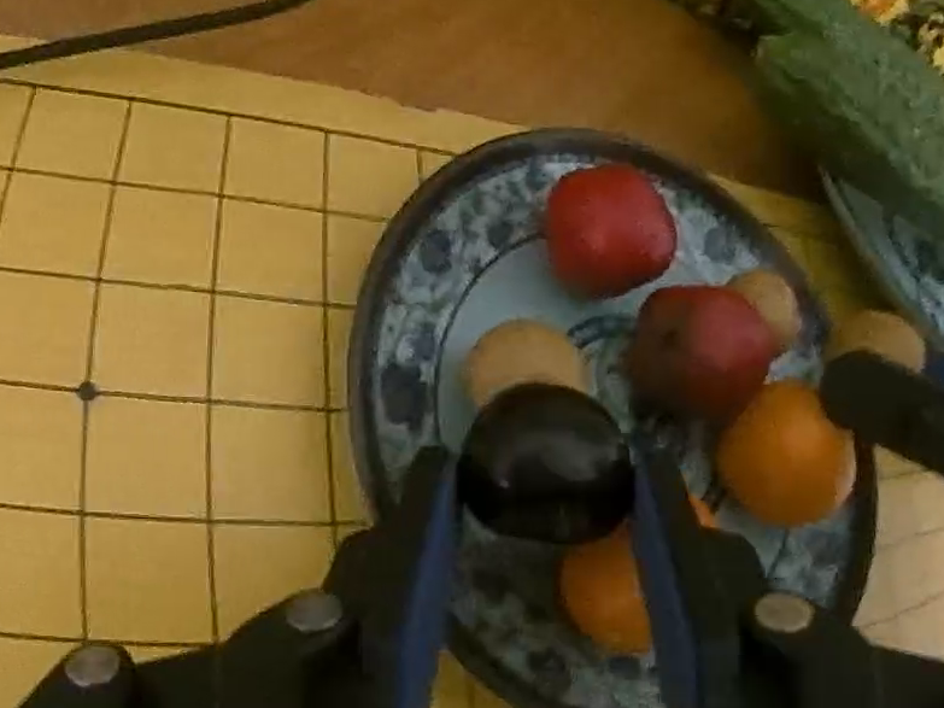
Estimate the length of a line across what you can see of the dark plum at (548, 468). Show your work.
Physical span ≈ 2.5 cm
Edge pixels: (535, 541), (563, 386)
Span in the image = √((563 − 535)² + (541 − 386)²) = 158 px
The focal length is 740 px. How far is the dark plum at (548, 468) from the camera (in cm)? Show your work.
Depth = focal length × physical span / span in the image = 740 × 2.5 / 158 = 11.7 cm
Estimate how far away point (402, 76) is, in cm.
19.2
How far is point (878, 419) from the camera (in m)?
0.15
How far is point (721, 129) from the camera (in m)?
0.26
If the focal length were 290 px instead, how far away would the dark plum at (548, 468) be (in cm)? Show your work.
Depth = focal length × physical span / span in the image = 290 × 2.5 / 158 = 4.6 cm
